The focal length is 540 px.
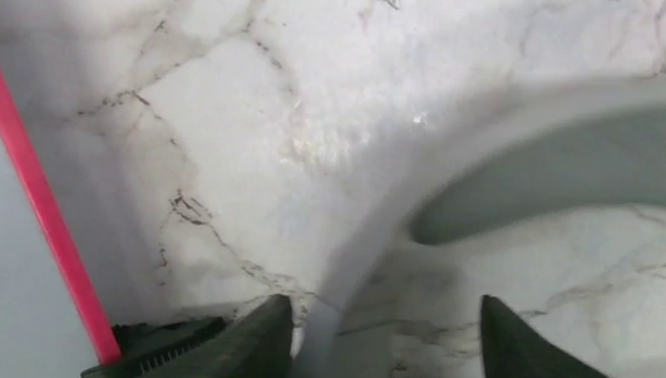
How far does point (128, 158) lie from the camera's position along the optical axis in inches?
7.22

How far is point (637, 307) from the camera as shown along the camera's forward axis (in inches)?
5.85

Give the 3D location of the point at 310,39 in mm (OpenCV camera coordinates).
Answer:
(-6, -42, 161)

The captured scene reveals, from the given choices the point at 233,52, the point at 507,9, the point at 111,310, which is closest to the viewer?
the point at 507,9

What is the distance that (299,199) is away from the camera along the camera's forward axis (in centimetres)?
17.1

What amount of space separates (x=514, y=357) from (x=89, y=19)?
0.156 m

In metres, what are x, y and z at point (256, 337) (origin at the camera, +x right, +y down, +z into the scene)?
(-0.015, 0.030, 0.111)

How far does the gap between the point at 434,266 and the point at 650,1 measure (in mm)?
94

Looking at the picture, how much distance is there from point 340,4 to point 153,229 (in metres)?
0.093

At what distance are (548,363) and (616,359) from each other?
85 millimetres

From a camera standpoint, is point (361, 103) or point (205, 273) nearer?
point (361, 103)

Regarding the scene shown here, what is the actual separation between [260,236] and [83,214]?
0.199ft

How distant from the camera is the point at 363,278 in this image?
168 millimetres

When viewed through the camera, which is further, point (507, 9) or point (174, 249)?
point (174, 249)

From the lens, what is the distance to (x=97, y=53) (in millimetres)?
179

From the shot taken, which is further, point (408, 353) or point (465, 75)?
point (408, 353)

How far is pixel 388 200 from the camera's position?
0.534 feet

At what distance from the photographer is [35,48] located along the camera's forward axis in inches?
7.25

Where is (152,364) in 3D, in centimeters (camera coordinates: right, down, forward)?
(-5.1, 5.0, 15.9)

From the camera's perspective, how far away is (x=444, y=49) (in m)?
0.151

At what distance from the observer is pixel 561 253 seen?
152 millimetres

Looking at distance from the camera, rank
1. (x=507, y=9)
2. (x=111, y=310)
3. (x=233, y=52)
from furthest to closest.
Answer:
(x=111, y=310), (x=233, y=52), (x=507, y=9)

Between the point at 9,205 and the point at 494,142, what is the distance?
0.423 feet
